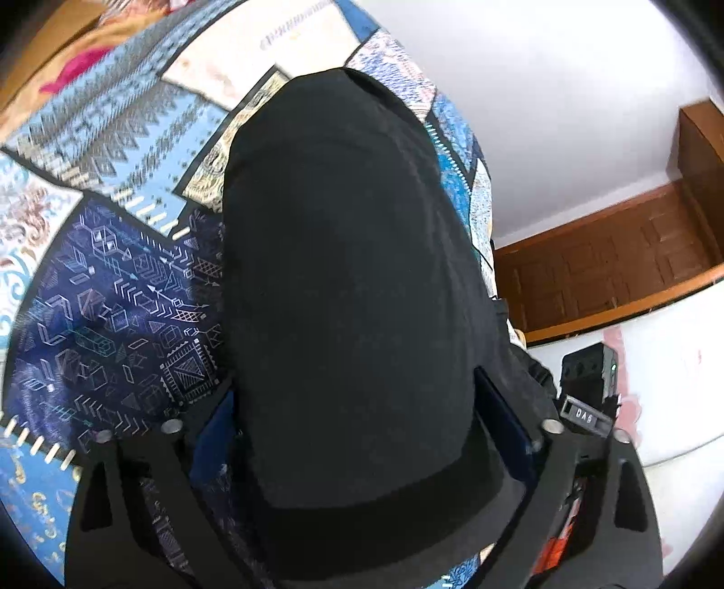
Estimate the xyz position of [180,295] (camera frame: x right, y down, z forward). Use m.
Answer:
(-0.107, 0.002, 0.139)

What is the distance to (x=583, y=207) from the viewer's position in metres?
1.580

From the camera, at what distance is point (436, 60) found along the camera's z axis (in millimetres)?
881

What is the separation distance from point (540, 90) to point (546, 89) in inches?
1.44

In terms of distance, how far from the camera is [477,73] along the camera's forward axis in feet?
2.951

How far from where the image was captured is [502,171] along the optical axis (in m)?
1.473

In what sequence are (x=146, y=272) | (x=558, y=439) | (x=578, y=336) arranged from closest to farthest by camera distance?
1. (x=558, y=439)
2. (x=146, y=272)
3. (x=578, y=336)

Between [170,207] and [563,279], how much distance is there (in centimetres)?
216.0

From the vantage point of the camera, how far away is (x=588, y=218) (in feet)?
5.060

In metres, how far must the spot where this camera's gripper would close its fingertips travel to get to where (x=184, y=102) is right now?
0.250

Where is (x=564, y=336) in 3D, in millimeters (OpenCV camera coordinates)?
(970, 215, 1071)

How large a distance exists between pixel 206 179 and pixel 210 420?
0.569 feet

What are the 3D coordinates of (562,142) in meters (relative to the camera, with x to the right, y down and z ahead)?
(1.182, -0.881, 1.145)

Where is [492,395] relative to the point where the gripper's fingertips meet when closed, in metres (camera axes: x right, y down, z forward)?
(0.048, 0.003, -0.042)

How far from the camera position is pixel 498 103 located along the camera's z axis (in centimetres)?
103.0

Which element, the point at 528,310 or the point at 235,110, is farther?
the point at 528,310

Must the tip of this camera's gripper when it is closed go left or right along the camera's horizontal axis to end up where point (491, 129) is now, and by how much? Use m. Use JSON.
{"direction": "right", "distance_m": 0.693}

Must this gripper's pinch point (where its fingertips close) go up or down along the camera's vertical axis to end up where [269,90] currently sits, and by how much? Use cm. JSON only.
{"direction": "up", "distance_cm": 23.1}

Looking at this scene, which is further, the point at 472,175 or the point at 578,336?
the point at 578,336

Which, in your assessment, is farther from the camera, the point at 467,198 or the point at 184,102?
the point at 467,198

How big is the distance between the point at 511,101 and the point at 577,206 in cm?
116.0

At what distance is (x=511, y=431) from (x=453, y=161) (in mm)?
534

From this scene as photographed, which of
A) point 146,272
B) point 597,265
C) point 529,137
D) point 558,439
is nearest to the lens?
point 558,439

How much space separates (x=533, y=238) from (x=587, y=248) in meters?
0.481

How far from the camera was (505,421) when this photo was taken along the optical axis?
77mm

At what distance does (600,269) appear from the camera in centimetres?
139.7

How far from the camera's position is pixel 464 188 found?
0.533 metres
